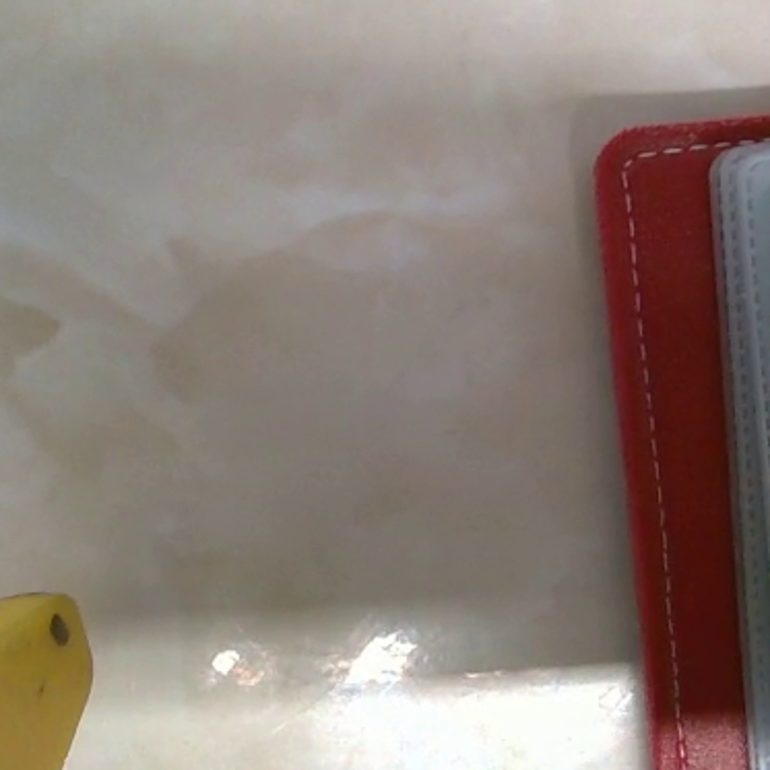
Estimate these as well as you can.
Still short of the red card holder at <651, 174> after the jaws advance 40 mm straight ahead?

No.

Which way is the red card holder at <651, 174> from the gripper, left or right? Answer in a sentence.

Compared with the jaws, the red card holder at <651, 174> is off to the right.

